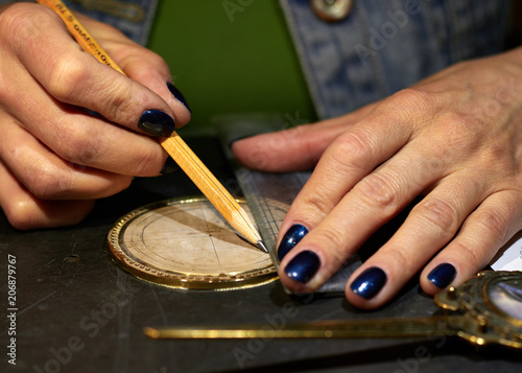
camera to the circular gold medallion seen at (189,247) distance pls Around 31.0 centimetres.
